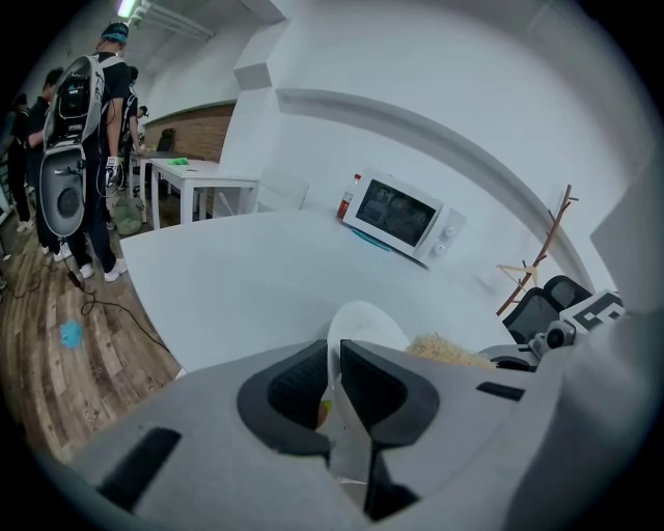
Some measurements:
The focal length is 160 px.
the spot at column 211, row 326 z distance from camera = 4.7 in
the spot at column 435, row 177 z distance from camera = 31.5 in
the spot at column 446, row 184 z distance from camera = 31.0 in
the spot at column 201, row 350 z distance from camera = 3.9 in
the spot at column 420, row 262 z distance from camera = 24.7 in
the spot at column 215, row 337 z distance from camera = 4.5 in
